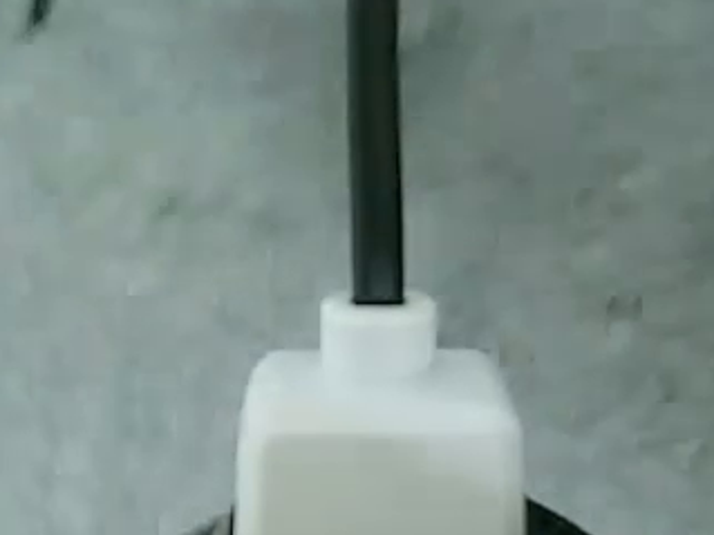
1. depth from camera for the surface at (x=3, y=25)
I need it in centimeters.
approx. 30.2 centimeters
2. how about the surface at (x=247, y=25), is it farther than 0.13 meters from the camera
yes
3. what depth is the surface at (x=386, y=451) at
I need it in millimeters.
approx. 106 millimeters
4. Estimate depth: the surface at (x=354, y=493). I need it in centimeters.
approx. 10.6 centimeters
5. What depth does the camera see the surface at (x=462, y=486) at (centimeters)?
approx. 10.6 centimeters
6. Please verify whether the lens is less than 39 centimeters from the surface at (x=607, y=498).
yes
